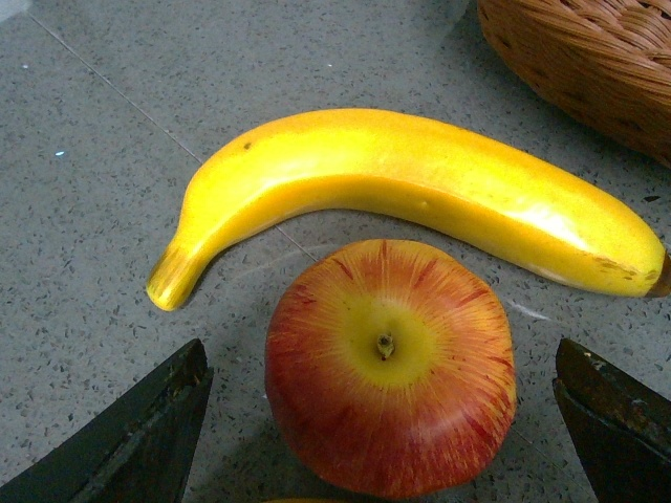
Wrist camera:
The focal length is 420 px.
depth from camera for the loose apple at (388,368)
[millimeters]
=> 98 millimeters
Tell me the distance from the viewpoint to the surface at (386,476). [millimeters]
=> 88 millimeters
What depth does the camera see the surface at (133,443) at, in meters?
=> 0.07 meters
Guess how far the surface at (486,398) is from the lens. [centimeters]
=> 9 centimeters
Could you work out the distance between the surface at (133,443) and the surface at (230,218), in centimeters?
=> 11 centimeters
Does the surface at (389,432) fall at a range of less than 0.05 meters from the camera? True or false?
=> false
